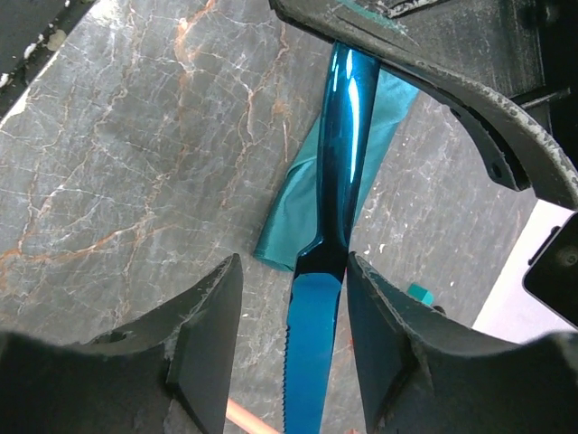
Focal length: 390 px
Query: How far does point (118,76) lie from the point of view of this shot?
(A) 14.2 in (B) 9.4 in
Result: B
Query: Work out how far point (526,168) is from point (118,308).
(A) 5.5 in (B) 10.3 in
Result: B
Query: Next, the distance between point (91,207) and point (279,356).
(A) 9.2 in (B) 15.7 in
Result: A
